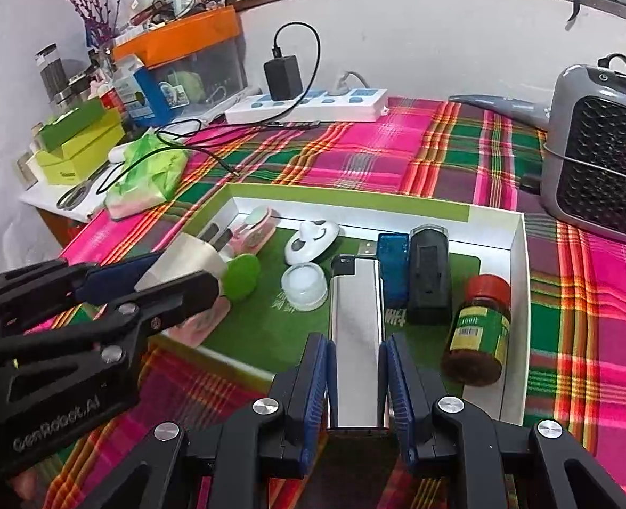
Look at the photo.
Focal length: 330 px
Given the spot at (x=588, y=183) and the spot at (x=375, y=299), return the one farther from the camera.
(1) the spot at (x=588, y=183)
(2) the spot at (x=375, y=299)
1
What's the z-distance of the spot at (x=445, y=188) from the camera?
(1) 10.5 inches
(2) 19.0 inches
1
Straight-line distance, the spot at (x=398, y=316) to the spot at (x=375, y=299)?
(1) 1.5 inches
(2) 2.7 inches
2
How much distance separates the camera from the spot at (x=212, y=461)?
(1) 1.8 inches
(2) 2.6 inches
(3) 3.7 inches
2
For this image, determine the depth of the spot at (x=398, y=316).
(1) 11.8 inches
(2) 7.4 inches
2
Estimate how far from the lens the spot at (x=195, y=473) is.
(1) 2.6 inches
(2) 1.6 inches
1
